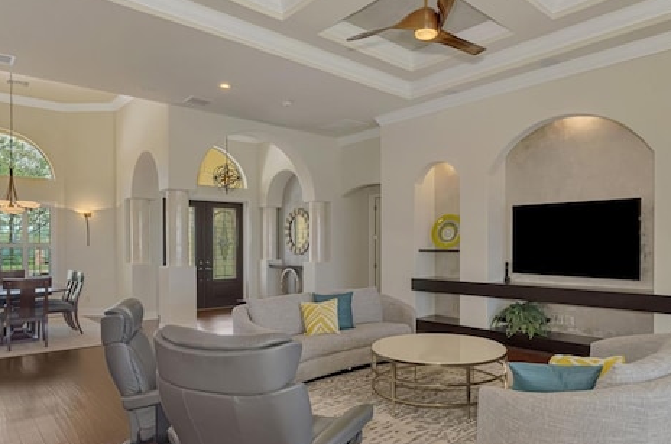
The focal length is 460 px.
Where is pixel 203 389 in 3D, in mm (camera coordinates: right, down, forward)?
(-528, 680, 1907)

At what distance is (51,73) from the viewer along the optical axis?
5.80m

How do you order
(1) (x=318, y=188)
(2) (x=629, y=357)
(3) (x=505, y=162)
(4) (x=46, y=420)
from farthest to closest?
(1) (x=318, y=188), (3) (x=505, y=162), (4) (x=46, y=420), (2) (x=629, y=357)

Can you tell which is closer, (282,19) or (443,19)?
(443,19)

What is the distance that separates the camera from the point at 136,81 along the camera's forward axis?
238 inches

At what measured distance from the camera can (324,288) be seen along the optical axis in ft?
28.9

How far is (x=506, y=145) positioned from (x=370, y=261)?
14.1ft

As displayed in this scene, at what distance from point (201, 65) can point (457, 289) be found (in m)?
4.29

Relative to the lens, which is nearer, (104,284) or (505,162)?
(505,162)

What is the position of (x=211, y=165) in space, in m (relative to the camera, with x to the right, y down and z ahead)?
(-2.77, -1.27, 10.95)

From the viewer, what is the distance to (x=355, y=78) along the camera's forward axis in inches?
231

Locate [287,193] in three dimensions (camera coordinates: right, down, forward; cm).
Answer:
(-114, -69, 1152)

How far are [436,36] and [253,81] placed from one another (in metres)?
3.00

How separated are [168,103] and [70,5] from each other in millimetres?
3006

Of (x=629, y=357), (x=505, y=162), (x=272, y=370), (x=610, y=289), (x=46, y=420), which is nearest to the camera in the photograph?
(x=272, y=370)

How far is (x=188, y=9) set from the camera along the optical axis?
14.5 feet

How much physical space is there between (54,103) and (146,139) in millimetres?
3070

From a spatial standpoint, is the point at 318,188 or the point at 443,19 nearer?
the point at 443,19

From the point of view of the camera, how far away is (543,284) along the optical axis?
586cm

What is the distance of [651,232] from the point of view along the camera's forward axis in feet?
16.5

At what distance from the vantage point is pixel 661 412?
6.33 feet

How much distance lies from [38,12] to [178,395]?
3907 mm

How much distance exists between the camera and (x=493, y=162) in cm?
602
